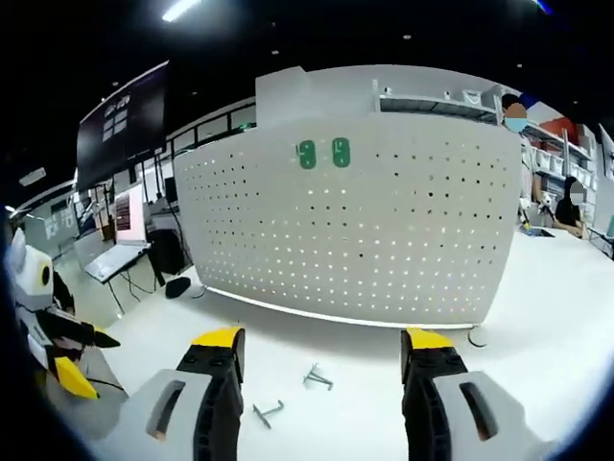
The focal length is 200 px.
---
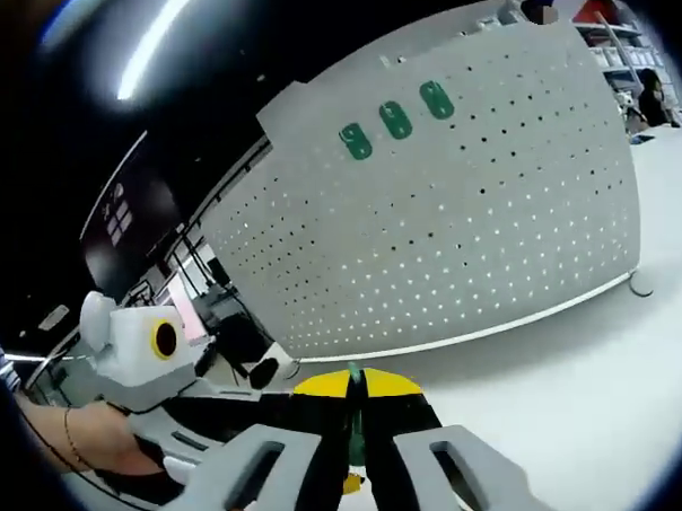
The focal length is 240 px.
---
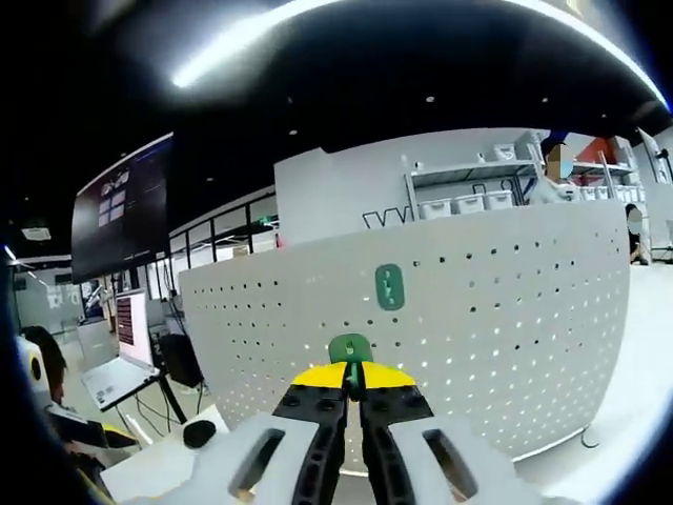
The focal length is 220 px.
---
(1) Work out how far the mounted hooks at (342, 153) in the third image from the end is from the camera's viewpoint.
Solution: It's 274 mm away.
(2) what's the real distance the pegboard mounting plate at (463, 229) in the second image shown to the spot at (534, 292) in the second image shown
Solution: Straight line: 141 mm.
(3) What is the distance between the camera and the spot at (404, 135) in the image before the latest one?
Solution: That's 230 mm.
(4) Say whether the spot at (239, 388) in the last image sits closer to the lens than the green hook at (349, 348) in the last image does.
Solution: no
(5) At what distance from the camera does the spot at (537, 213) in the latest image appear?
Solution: I'd estimate 158 mm.
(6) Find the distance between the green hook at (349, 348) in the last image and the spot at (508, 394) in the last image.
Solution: The distance is about 214 mm.
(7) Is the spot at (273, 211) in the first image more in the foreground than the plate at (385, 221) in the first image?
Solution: no
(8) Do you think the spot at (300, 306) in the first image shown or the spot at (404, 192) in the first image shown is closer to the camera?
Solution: The closer one is the spot at (404, 192) in the first image shown.
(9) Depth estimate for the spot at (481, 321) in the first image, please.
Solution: The spot at (481, 321) in the first image sits about 288 mm away.
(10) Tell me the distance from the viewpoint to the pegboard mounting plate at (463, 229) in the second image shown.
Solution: Approximately 249 mm.
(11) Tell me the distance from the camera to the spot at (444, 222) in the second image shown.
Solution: 255 mm from the camera.
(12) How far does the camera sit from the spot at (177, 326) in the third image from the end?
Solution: About 356 mm.
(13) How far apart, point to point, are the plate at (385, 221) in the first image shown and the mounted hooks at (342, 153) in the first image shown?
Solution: Best guess: 118 mm.
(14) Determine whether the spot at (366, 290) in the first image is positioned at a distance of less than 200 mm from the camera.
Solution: no
